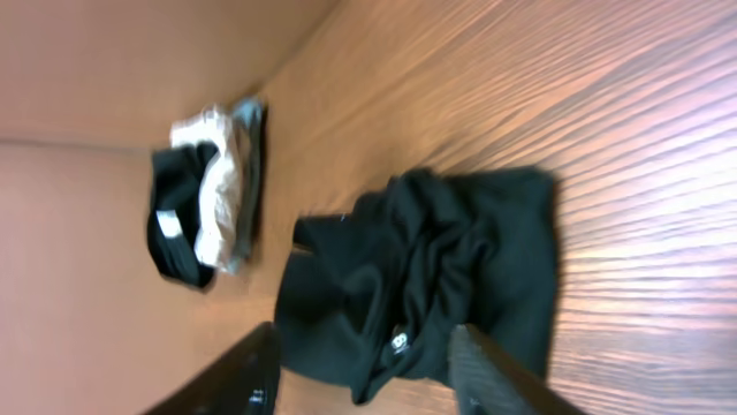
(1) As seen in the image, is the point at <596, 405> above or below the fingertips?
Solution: below
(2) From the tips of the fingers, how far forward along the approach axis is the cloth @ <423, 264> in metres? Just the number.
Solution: 0.160
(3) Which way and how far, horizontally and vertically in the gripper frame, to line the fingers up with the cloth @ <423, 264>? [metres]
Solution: 0.041 right / 0.081 down
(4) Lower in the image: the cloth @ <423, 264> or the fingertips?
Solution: the fingertips
